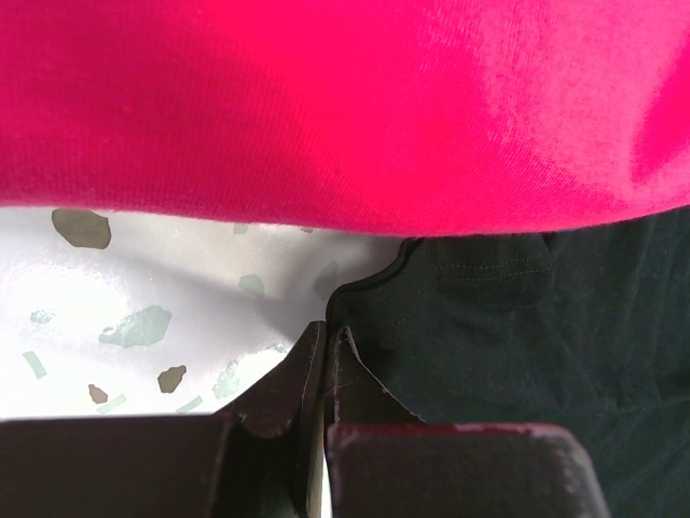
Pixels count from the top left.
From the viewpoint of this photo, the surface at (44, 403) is fifteen centimetres away.
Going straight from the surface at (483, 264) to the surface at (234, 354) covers twelve centimetres.
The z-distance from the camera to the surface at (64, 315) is fifteen centimetres.
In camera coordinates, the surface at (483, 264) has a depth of twenty centimetres.
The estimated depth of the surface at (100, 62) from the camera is four centimetres.
